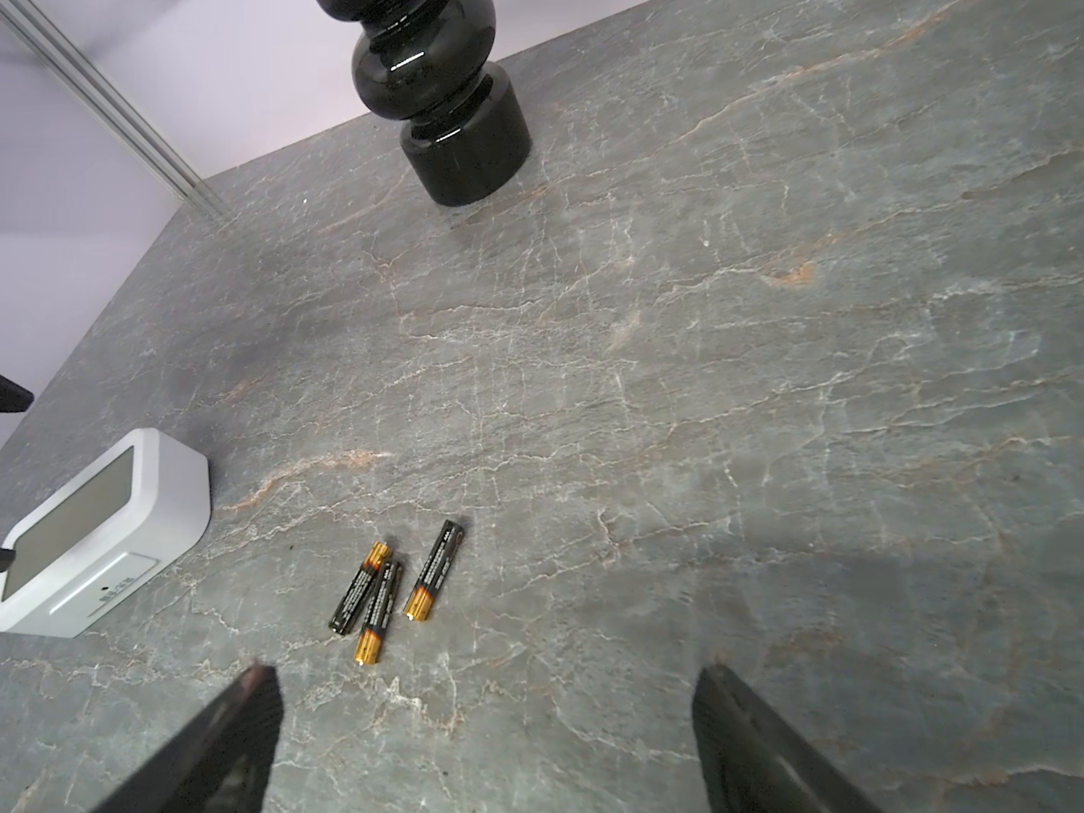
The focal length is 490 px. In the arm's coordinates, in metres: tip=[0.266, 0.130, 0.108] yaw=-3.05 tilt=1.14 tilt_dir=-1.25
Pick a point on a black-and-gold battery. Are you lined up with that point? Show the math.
Black-and-gold battery: at (379, 608)
Spot straight below the gripper: (611, 740)
Offset right in the picture ≈ -0.100 m
Offset up in the picture ≈ 0.051 m
Picture right, in the arm's axes = (cos(yaw), sin(yaw)) = (cos(-3.05), sin(-3.05)) = (-0.996, -0.091)
Picture up, in the arm's axes = (-sin(yaw), cos(yaw)) = (0.091, -0.996)
Move = offset right · picture right + offset up · picture up = -0.100 · (-0.996, -0.091) + 0.051 · (0.091, -0.996) = (0.104, -0.042) m
Target = tip + move = (0.266, 0.130) + (0.104, -0.042) = (0.370, 0.088) m
Distance to move = √(0.104² + (-0.042)²) = 0.112 m
Lined up (within 0.02 m)? 0.112 ≥ 0.02, so no
